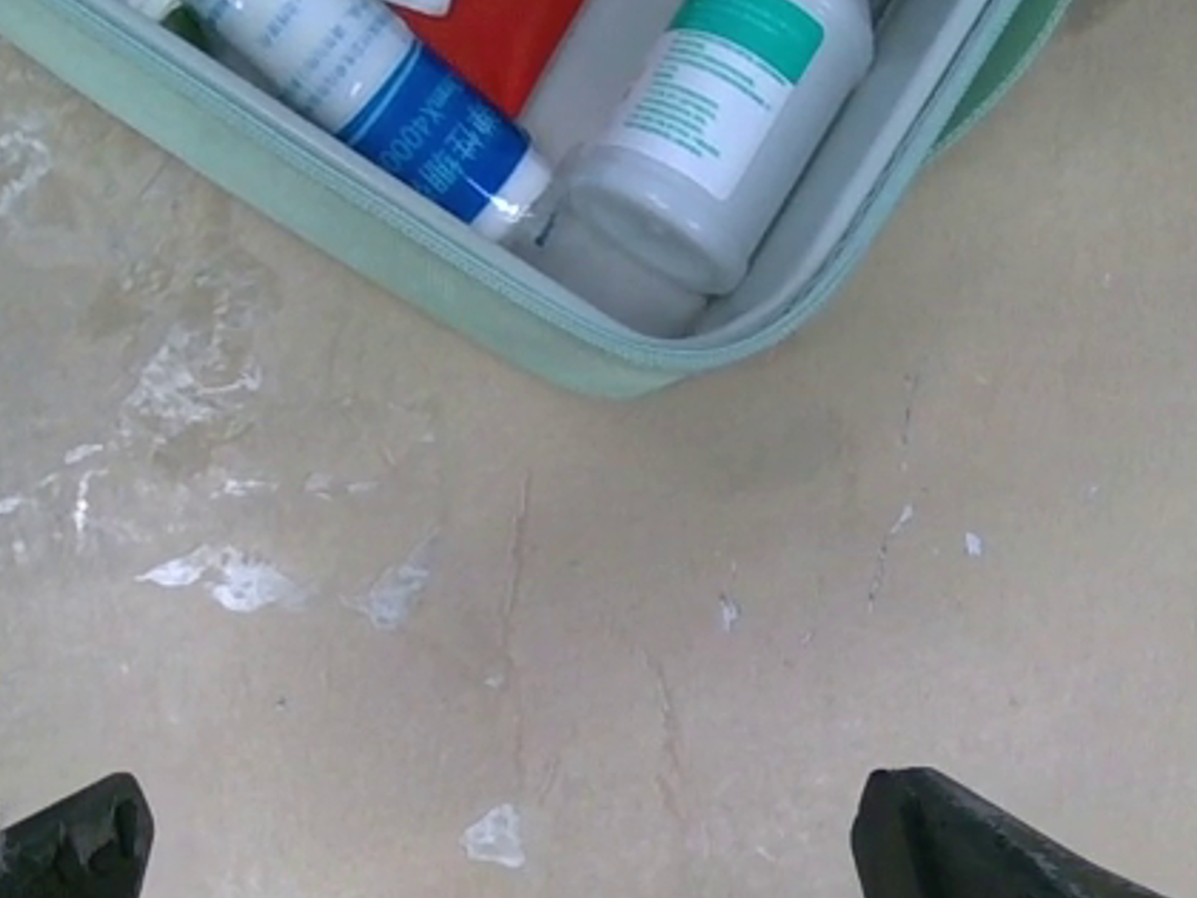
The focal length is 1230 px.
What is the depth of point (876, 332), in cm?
32.5
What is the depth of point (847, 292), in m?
0.323
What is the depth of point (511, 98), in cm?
28.6
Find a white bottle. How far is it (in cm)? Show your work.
Position in the image: (676, 186)
Edge pixels: (677, 18), (836, 113)
Apparent size = sqrt((836 - 677)^2 + (113 - 18)^2) = 185 px
Physical size: about 4.0 cm
Distance from the camera = focal length * physical size / apparent size = 1230 * 4.0 / 185 = 26.6 cm
